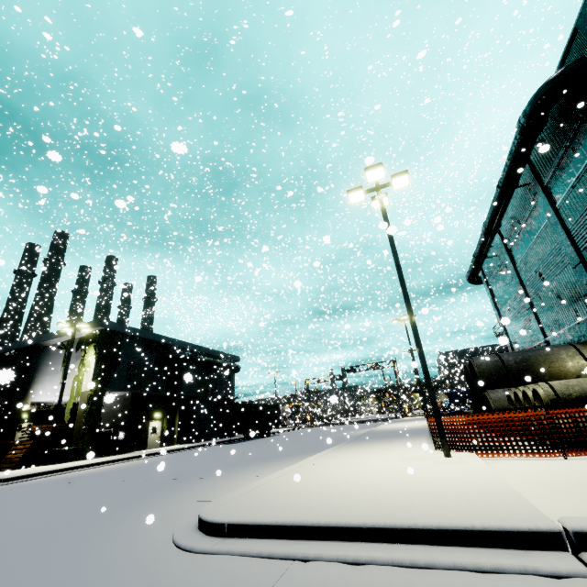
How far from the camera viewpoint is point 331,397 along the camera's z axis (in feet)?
13.5

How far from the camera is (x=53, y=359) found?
27000mm

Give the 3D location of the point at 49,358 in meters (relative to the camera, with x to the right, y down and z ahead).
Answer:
(-22.61, 6.00, 27.25)

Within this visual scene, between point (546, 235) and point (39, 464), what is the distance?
3738 centimetres

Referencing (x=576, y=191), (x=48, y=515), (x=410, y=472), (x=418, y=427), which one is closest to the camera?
(x=410, y=472)

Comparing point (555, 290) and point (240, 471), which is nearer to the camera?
point (240, 471)

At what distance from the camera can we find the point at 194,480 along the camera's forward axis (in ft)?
33.6

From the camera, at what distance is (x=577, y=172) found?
1427cm

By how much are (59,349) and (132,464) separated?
1592cm

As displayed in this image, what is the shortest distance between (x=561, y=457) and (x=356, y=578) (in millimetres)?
7751

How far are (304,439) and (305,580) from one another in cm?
2289

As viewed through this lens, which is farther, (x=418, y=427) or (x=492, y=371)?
(x=418, y=427)

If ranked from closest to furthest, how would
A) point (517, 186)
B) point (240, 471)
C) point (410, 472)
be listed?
point (410, 472) → point (240, 471) → point (517, 186)

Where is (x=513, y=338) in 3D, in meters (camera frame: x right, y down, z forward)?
(20.75, 4.29, 27.72)

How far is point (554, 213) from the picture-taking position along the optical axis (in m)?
16.3

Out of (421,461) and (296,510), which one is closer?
(296,510)

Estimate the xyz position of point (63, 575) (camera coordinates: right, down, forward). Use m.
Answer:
(-3.07, 3.76, 3.92)

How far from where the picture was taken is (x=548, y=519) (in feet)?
11.1

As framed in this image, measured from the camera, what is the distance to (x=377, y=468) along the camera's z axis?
25.2 feet

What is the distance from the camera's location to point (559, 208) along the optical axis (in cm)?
1612

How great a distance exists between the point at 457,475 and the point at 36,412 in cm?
4104

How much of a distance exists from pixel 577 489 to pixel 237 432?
28.2 meters

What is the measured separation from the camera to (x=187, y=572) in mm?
3605
